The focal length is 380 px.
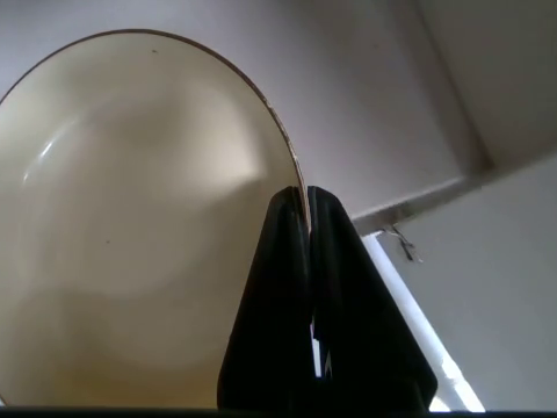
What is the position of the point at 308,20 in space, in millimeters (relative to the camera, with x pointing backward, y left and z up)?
(-200, -16, 100)

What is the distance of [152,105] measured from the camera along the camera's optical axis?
15.3cm

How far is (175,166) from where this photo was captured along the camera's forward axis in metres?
0.16

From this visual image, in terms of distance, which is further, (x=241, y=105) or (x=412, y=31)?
(x=412, y=31)

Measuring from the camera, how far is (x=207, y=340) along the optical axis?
150 mm

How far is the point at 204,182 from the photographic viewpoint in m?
0.16

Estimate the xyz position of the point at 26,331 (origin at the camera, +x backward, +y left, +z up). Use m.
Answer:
(-0.155, 0.104, -0.051)

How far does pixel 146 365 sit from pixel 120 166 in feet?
0.28

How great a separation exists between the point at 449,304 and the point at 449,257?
8.8 cm

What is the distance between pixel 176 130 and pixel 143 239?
4.9cm

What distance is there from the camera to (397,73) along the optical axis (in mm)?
200

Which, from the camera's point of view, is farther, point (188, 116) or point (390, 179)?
point (390, 179)

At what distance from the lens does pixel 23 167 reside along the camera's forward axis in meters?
0.16

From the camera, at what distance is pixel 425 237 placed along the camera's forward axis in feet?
1.03

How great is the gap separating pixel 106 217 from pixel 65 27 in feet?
0.39

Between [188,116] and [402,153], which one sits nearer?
[188,116]

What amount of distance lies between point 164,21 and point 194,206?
0.11 meters

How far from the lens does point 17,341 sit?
15.2 cm

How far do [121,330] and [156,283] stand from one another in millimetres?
24

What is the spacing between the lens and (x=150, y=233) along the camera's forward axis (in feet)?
0.53

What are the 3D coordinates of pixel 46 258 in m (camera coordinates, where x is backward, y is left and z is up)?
(-0.165, 0.102, -0.022)
